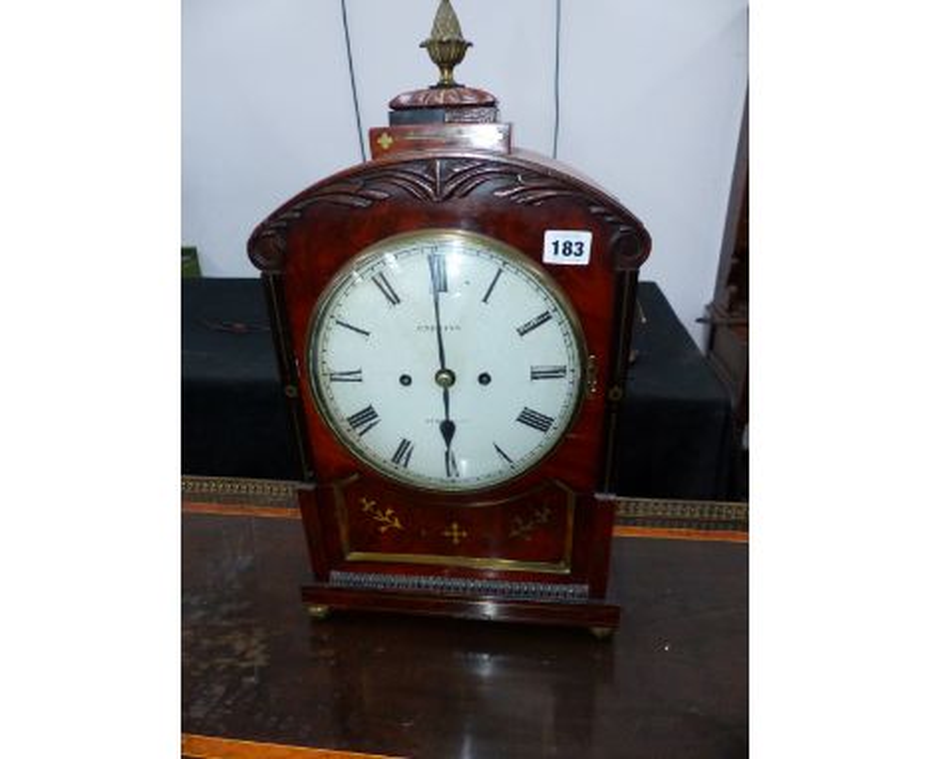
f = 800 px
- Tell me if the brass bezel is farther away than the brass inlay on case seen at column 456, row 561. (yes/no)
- No.
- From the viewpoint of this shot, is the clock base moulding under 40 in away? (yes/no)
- Yes.
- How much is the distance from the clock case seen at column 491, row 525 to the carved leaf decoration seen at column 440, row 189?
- 12 in.
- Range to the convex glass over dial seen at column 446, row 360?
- 25 in.
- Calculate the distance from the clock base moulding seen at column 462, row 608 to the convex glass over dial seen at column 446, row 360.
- 9 in.
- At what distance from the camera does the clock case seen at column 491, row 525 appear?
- 27 in.
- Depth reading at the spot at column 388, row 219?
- 24 in.
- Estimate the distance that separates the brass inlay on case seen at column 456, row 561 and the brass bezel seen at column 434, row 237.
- 12 in.
